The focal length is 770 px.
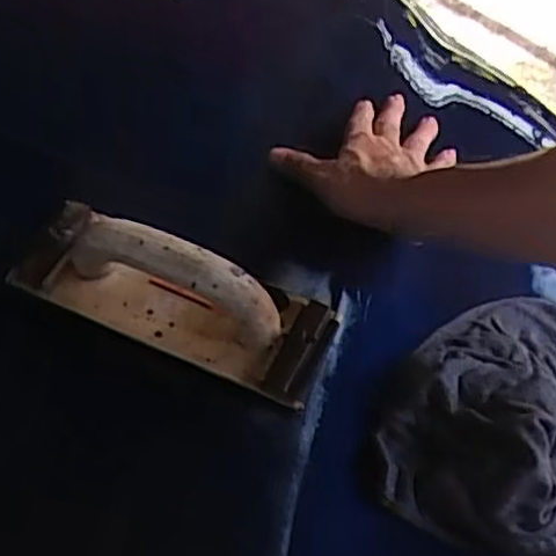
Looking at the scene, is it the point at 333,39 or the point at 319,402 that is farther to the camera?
the point at 333,39

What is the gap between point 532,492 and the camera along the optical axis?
1.580ft

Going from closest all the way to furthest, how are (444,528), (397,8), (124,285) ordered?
(444,528), (124,285), (397,8)

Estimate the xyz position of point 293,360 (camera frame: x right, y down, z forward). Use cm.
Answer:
(1.1, 5.6, 51.7)

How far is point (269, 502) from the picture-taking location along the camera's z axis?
486 millimetres

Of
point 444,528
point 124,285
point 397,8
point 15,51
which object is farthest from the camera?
point 15,51

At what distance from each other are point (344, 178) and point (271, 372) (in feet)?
0.508

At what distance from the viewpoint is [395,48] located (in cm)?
106.0

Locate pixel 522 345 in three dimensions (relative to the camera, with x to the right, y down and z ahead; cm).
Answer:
(18.3, 5.1, 56.4)

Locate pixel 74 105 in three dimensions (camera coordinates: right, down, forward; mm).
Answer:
(-304, -257, 1168)

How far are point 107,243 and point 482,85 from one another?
1.968 feet

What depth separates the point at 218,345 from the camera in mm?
535

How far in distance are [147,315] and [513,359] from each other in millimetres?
261

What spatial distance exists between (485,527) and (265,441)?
151 mm

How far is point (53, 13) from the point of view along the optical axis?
1015mm

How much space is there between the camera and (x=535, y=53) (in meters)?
2.692

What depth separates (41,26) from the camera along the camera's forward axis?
1.048 metres

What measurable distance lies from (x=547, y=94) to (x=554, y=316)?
2.168 meters

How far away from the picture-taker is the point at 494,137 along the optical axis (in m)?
1.031

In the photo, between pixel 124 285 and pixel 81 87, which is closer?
pixel 124 285

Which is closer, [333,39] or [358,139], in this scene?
[358,139]

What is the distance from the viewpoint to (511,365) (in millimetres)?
528

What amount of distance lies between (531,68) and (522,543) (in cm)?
247.3
